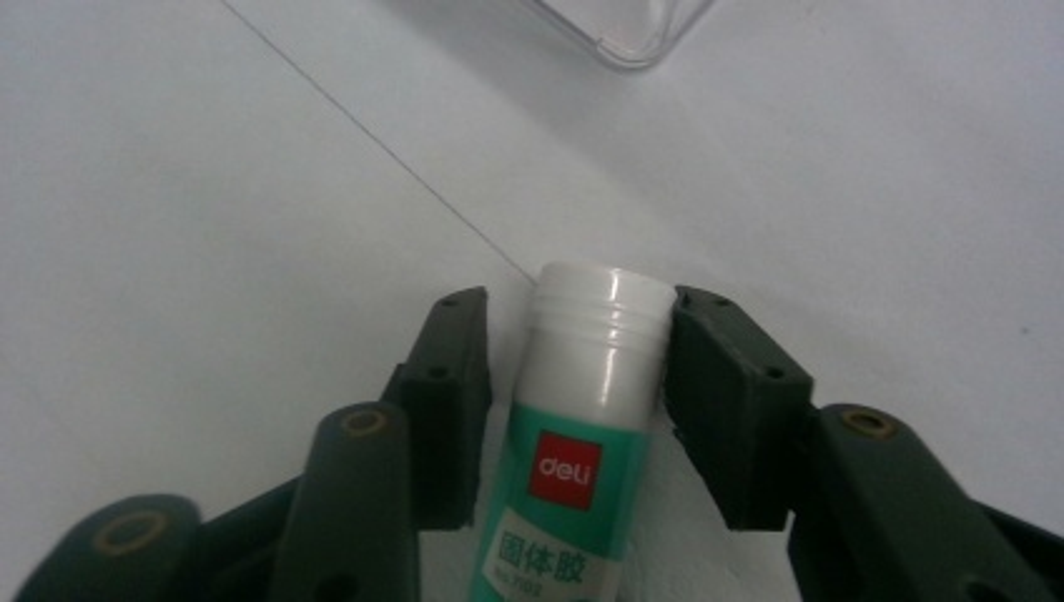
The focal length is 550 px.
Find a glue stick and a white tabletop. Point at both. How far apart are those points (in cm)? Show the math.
Glue stick: at (583, 425), depth: about 8.7 cm
White tabletop: at (189, 189), depth: about 12.3 cm
Offset in the image plane: about 9.7 cm
Depth offset = 12.3 - 8.7 = 3.6 cm
Distance = sqrt(offset in the image plane^2 + depth offset^2) = sqrt(9.7^2 + 3.6^2) = 10.3 cm
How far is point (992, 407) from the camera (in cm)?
10.9
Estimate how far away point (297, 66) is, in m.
0.126
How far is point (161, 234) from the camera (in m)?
0.122
